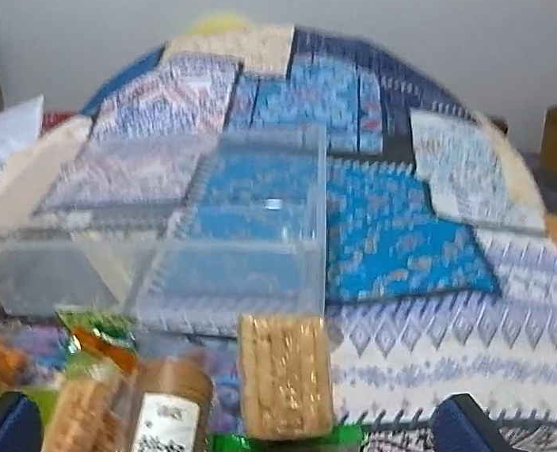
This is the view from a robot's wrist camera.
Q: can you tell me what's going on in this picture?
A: a clear plastic container and several packaged items, including a brown bottle or jar, sit on a surface covered in blue and white patchwork-patterned fabric, with dark gripper tips at the bottom corners.
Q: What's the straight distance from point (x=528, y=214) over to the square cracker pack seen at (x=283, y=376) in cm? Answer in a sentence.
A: Going straight from point (x=528, y=214) to the square cracker pack seen at (x=283, y=376) covers 34.8 centimetres.
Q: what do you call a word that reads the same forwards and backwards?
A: a palindrome
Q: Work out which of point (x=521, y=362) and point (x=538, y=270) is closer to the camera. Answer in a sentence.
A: Of the two, point (x=521, y=362) and point (x=538, y=270), the one nearest the camera is point (x=521, y=362).
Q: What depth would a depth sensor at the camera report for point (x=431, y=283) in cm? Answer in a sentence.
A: The distance from the camera to point (x=431, y=283) is 33.5 centimetres.
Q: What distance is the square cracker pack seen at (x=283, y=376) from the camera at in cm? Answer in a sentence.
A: In camera coordinates, the square cracker pack seen at (x=283, y=376) has a depth of 19.9 centimetres.
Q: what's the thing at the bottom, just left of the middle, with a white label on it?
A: it's a brown bottle or jar with dark writing on its label.
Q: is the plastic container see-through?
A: yes, you can see the patterned fabric through it.
